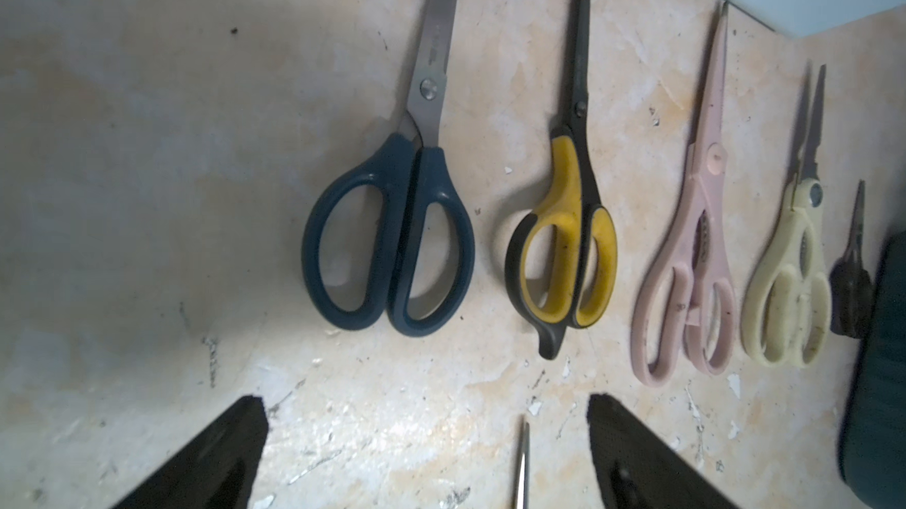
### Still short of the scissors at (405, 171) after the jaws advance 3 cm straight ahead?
yes

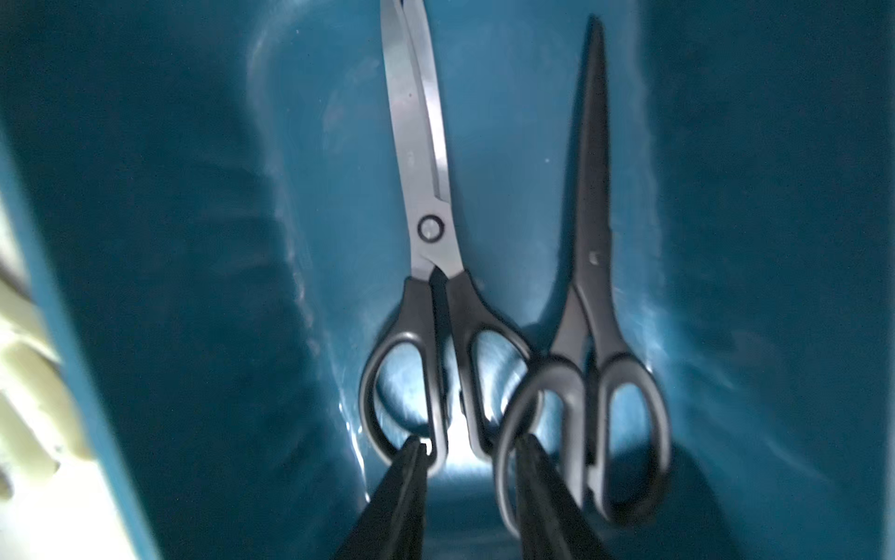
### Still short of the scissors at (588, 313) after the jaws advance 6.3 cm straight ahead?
no

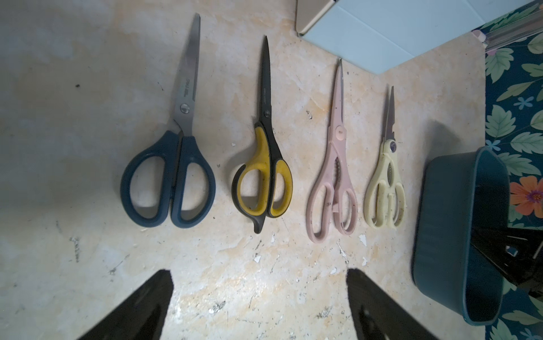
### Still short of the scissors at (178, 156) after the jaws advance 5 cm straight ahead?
yes

